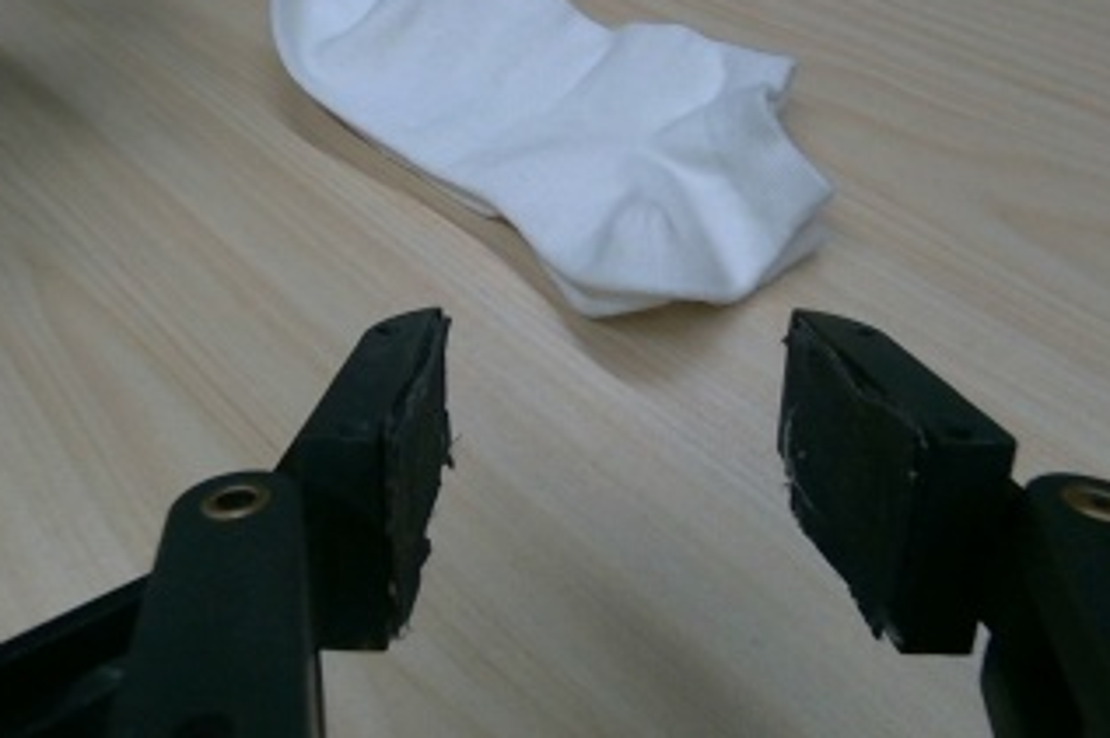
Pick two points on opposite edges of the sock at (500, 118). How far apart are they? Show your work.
Real size ≈ 16.6 cm
Opposite edges: (276, 37), (819, 234)
Apparent size = √((819 − 276)² + (234 − 37)²) = 578 px
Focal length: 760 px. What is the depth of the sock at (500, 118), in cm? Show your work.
Depth = focal length × real size ÷ apparent size = 760 × 16.6 ÷ 578 = 21.8 cm
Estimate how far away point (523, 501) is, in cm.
15.8
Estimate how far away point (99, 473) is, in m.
0.169
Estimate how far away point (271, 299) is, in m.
0.193
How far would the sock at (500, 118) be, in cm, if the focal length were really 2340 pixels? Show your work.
Depth = focal length × real size ÷ apparent size = 2340 × 16.6 ÷ 578 = 67.2 cm
